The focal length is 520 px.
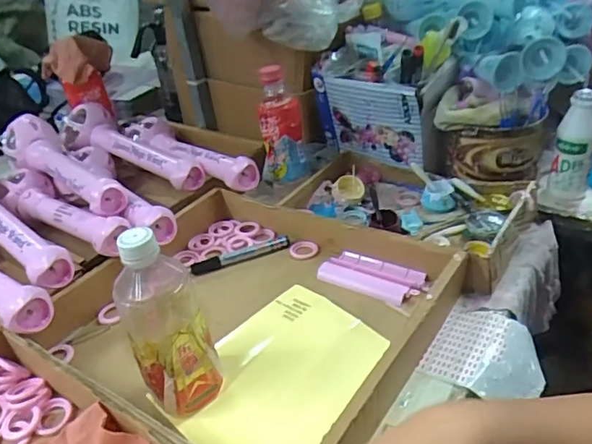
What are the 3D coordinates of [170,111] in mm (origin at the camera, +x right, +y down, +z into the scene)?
(-265, -234, 1090)

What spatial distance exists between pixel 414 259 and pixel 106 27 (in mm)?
1533

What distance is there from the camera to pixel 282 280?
2.099 feet

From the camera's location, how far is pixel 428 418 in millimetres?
306

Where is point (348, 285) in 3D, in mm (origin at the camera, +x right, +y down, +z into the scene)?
(63, 77, 629)

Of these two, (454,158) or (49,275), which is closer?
(49,275)

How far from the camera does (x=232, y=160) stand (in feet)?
2.429

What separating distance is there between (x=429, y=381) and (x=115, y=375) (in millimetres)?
318

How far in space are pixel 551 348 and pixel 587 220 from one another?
27.3 centimetres

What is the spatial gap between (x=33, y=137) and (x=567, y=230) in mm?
807

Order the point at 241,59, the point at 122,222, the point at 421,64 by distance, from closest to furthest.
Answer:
the point at 122,222 → the point at 421,64 → the point at 241,59

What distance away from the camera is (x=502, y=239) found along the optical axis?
60.6 centimetres

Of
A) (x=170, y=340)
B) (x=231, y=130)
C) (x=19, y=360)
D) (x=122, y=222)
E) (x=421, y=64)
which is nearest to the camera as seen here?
(x=170, y=340)

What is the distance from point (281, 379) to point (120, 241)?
20.7cm

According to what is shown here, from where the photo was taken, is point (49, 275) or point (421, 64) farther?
point (421, 64)

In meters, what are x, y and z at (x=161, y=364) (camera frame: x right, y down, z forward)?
(-0.117, 0.124, 0.448)

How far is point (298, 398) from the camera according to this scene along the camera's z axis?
1.595 feet

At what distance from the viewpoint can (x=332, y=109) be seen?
31.47 inches

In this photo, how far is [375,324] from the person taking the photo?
55.5 centimetres

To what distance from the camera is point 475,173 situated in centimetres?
72.5

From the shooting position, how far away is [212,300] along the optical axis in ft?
1.996

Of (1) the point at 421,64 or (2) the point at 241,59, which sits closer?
(1) the point at 421,64

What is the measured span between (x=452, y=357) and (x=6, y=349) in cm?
46.0
